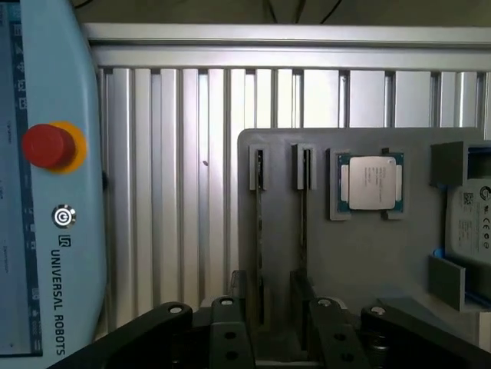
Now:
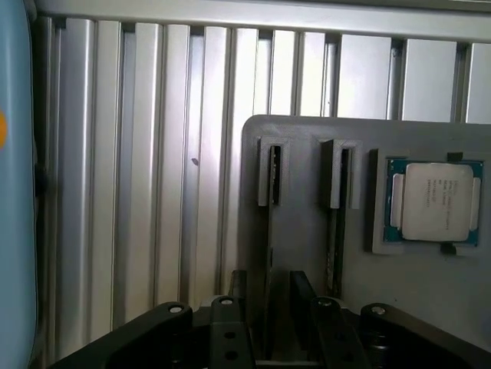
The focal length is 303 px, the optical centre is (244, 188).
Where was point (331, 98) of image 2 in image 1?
[298, 114]
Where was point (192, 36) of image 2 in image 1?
[199, 76]
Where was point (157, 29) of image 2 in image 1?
[175, 72]
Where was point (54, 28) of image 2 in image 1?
[104, 75]
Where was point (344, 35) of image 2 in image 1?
[305, 70]
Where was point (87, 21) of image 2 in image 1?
[127, 70]
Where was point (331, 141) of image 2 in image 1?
[297, 144]
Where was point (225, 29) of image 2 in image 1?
[222, 70]
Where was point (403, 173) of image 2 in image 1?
[348, 164]
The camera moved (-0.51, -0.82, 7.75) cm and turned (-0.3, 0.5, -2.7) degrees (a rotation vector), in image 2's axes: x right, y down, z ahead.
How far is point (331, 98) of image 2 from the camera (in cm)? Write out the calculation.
Same point in image 1: (298, 114)
Lens distortion: small
With the camera's turn undone = (298, 114) rotated by (0.3, -0.5, 2.7) degrees = (299, 115)
Shift in x = 299 - 331 = -32 px
Pixels from centre = 299 - 244 = 55 px
Depth = (focal length · move right - pixels from centre · move ahead) / shift = (303 · (-0.51) - 55 · 7.75) / (-32) = (-154.53 - 426.25) / (-32) = -580.78 / (-32) = 18.1 cm
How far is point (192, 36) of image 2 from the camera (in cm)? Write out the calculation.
Same point in image 1: (199, 76)
Lens distortion: small
With the camera's turn undone = (199, 76) rotated by (0.3, -0.5, 2.7) degrees = (202, 72)
Shift in y = 72 - 36 = 36 px
Pixels from centre = 72 - 188 = -116 px
Depth = (focal length · move down - pixels from centre · move ahead) / shift = (303 · (-0.82) - (-116) · 7.75) / 36 = (-248.46 - (-899)) / 36 = 650.54 / 36 = 18.1 cm
